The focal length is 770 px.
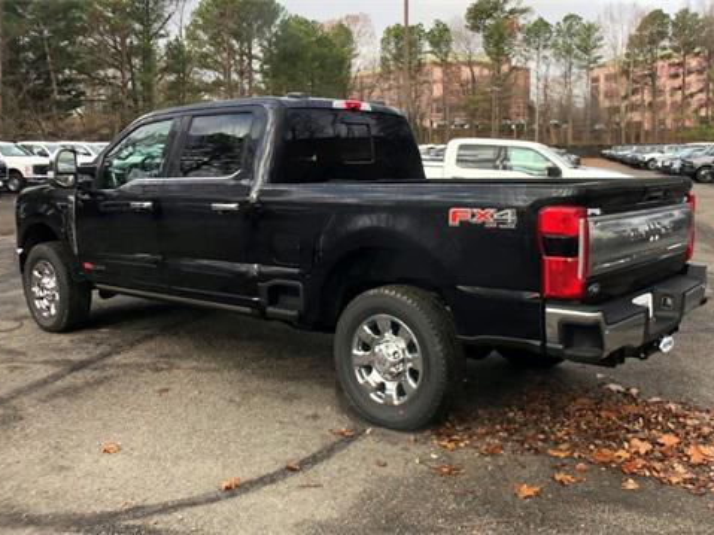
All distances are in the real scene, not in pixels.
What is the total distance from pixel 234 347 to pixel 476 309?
291cm

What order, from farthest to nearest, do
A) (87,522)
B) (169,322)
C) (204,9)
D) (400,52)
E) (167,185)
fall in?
(400,52)
(204,9)
(169,322)
(167,185)
(87,522)

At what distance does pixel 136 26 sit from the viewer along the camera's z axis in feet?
175

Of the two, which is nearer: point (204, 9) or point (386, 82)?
point (204, 9)

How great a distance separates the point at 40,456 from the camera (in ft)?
14.1

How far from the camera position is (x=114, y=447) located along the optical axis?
441 centimetres

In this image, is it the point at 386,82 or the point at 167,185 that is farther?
the point at 386,82

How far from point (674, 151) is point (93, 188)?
49.9 meters

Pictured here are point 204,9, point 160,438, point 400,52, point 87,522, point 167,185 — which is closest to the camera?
point 87,522

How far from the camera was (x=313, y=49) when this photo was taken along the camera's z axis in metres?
60.0

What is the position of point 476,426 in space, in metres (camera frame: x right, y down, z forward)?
(0.73, 0.97, 4.72)

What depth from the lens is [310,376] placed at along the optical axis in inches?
228

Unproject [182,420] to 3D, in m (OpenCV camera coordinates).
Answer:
(-1.09, 0.96, 4.85)

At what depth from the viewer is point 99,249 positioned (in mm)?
6436

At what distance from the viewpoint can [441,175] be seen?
14.8 m

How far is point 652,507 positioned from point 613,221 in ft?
4.79

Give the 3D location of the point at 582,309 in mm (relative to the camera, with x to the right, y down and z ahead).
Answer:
(1140, 211, 3911)

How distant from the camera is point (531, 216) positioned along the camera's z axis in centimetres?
393

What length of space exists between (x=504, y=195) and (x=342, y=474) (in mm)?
1700

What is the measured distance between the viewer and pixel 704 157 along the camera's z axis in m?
35.0

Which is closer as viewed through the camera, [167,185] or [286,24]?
[167,185]

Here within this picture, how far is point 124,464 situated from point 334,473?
1.15 m

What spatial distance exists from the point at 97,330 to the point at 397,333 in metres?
3.74
